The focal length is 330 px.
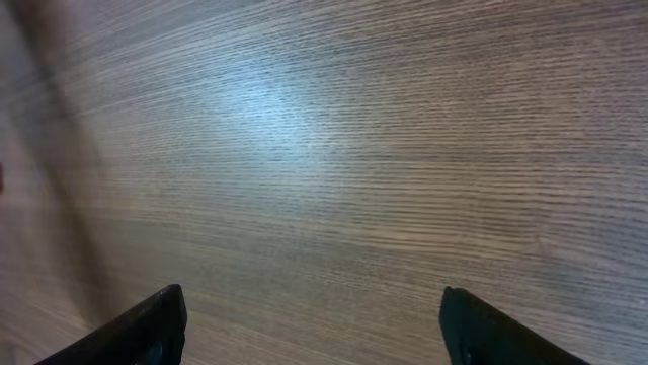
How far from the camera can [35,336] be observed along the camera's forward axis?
1.498ft

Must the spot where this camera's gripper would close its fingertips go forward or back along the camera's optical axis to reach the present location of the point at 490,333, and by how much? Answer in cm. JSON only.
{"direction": "back", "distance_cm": 2.5}

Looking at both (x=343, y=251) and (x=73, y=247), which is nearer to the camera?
(x=343, y=251)

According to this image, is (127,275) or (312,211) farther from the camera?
(127,275)

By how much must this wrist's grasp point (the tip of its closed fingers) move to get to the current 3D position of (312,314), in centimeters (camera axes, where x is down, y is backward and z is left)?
(5.7, -13.1, 0.6)

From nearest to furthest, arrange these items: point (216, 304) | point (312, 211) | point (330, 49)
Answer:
point (330, 49), point (312, 211), point (216, 304)

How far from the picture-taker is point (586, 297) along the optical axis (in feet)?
0.495

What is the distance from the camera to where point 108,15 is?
27.7cm

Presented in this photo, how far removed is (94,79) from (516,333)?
364 mm

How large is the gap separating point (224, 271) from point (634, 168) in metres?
0.254

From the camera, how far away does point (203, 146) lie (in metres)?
0.249

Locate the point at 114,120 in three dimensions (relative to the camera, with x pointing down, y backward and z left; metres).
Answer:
(-0.056, -0.296, 0.187)

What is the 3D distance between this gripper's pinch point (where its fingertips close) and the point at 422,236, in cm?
10.4

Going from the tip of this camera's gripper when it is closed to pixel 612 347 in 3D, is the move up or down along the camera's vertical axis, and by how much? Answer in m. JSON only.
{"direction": "down", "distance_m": 0.041}

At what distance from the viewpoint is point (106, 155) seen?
0.310 metres

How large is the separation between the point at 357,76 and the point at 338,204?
7.6 cm

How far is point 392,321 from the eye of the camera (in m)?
0.199

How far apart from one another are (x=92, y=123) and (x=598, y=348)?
408 millimetres

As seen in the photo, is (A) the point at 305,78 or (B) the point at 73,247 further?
(B) the point at 73,247

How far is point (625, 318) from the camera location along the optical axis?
0.146 metres

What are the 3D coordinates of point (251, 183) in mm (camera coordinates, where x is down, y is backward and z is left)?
(1, -233, 49)

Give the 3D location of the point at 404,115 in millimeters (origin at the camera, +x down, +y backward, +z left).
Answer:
(-36, -176, -45)

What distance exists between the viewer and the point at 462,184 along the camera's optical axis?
16.8cm

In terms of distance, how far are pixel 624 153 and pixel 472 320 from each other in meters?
0.118

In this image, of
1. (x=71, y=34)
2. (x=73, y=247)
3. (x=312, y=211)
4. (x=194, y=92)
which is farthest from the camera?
(x=73, y=247)

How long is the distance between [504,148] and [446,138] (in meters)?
0.027

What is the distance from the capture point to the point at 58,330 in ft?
1.377
